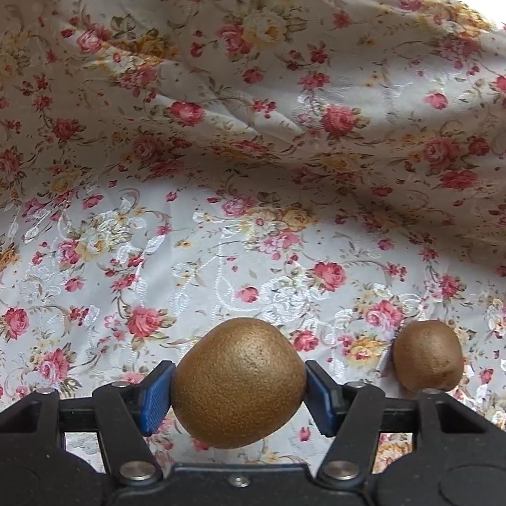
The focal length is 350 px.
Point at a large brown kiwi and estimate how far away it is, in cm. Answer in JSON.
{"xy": [237, 380], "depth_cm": 11.9}
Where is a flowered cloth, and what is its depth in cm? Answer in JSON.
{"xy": [99, 264], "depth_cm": 24.7}
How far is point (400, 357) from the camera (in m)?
0.21
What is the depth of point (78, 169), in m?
0.28
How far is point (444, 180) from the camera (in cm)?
22.1
